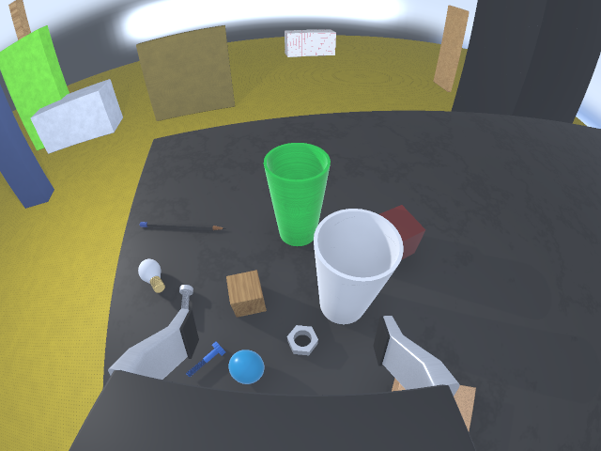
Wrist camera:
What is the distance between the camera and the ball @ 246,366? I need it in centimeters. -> About 22.1 centimeters.
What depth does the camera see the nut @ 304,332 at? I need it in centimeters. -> About 26.6 centimeters.
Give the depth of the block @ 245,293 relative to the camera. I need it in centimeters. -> About 26.8 centimeters.
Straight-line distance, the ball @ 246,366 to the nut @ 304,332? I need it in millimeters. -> About 69 millimeters.
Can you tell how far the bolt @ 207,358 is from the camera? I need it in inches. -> About 9.6 inches.
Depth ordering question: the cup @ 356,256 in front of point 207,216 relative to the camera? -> Yes.
